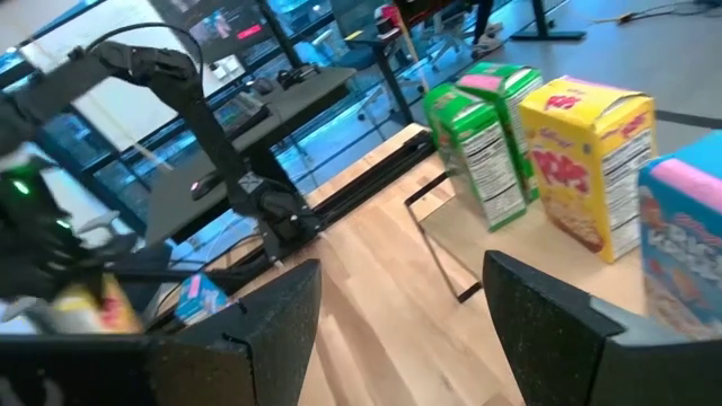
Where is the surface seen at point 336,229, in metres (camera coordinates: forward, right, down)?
(0.758, -0.065, 0.053)

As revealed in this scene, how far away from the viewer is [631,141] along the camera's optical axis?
0.716 ft

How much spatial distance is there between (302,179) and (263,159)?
2.087 meters

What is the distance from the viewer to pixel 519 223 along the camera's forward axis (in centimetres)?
34.3

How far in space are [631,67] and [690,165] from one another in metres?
2.638

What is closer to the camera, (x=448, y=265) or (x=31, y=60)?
(x=448, y=265)

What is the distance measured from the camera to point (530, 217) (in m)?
0.342

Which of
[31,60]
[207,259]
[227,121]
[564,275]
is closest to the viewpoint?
[564,275]

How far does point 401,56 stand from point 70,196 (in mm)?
3145

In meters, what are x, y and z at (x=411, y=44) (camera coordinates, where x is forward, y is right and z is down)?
(2.561, 0.302, -1.123)

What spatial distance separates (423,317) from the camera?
0.496 m

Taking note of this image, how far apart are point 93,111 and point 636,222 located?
3745 mm

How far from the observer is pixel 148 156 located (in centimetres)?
322.4

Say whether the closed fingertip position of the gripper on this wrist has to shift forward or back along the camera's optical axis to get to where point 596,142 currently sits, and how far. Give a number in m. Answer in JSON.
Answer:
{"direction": "forward", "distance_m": 0.104}

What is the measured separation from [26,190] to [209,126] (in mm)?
264

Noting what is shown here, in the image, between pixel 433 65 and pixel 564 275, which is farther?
pixel 433 65

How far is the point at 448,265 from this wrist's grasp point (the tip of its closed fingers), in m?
0.456

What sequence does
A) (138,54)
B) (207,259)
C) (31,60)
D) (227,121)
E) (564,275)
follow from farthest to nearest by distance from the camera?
(31,60) > (227,121) > (207,259) > (138,54) > (564,275)

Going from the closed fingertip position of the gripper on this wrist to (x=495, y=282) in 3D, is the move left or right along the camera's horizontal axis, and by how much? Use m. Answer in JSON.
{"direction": "right", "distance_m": 0.023}

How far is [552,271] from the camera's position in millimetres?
290

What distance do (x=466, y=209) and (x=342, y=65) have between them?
3.076 metres

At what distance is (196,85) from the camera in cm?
60.0

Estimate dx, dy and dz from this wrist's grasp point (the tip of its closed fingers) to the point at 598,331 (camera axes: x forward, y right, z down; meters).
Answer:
(-0.049, 0.028, 0.003)

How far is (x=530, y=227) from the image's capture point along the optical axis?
334mm

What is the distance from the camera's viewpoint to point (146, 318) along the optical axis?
78.4cm

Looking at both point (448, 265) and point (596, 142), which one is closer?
point (596, 142)

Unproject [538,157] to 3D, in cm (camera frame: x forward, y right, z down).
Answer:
(28.3, 13.3, -3.6)
